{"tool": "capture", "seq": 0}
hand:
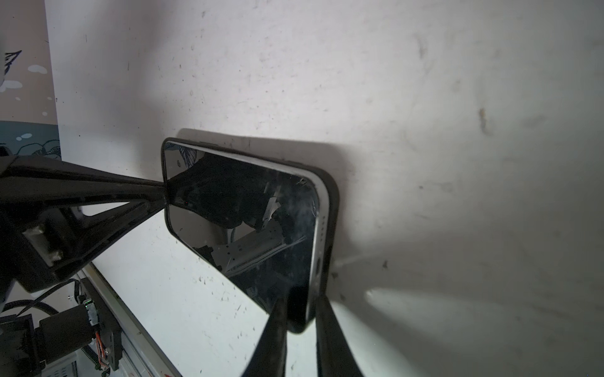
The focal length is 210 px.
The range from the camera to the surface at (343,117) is 0.089 m.
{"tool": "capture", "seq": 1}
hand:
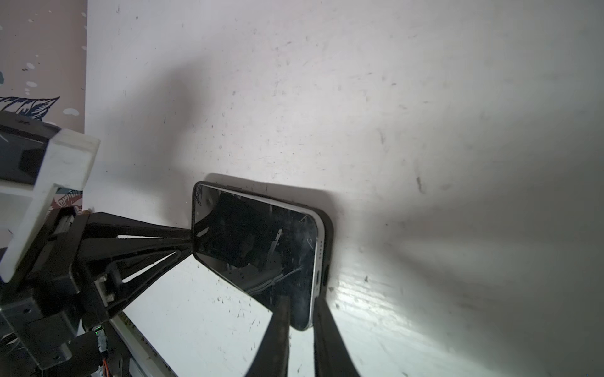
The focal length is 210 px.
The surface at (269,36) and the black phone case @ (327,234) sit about 0.147 m from each other.
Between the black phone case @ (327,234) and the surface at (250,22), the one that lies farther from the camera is the surface at (250,22).
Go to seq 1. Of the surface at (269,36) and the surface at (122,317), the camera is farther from the surface at (122,317).
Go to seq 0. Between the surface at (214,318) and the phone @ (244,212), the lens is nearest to the phone @ (244,212).
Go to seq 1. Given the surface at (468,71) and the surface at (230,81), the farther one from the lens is the surface at (230,81).
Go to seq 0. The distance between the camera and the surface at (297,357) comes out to 0.120 m.
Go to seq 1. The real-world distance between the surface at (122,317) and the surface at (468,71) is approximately 0.528 m.
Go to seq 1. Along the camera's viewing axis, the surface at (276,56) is 0.161 m out.
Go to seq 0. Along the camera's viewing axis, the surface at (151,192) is 0.154 m out.
